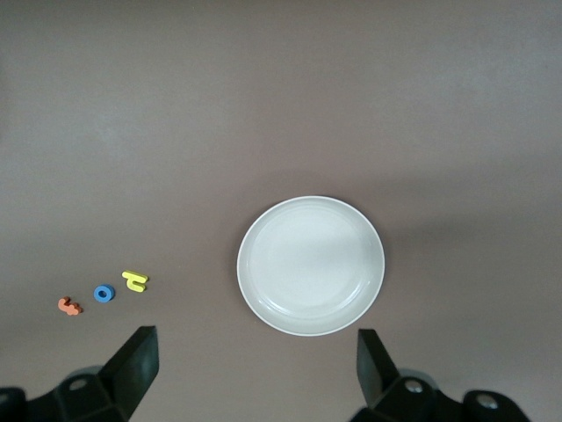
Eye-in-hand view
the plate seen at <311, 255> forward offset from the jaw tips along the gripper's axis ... 0.305m
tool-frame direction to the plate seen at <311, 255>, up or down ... Down
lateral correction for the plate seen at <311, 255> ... Right
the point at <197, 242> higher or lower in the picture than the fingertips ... Higher
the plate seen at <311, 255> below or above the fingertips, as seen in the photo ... Above
